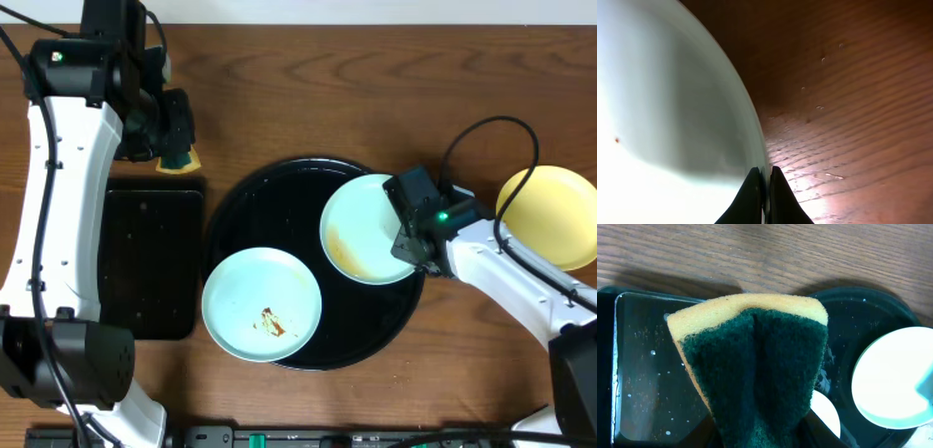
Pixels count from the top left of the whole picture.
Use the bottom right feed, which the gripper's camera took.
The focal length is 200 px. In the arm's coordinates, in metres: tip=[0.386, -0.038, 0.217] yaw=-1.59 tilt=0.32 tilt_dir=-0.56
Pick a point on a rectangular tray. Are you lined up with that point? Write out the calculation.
Rectangular tray: at (604, 348)
Going straight down, the gripper lands at: (760, 407)
Error right in the image ≈ -0.182 m
Error up in the image ≈ -0.017 m (measured in the arm's xy plane; from this camera angle, the point appears above the landing spot)
Image right, in the arm's axes = (cos(yaw), sin(yaw)) = (cos(-1.59), sin(-1.59)) = (-0.019, -1.000)
Image up, in the arm's axes = (-sin(yaw), cos(yaw)) = (1.000, -0.019)
Move = error right · image right + error up · image up = -0.182 · (-0.019, -1.000) + (-0.017) · (1.000, -0.019) = (-0.014, 0.182) m
Target = tip + move = (0.386, -0.038) + (-0.014, 0.182) = (0.372, 0.144) m
Length of the move = √((-0.014)² + 0.182²) = 0.183 m
Lined up (within 0.02 m)? 0.183 ≥ 0.02, so no
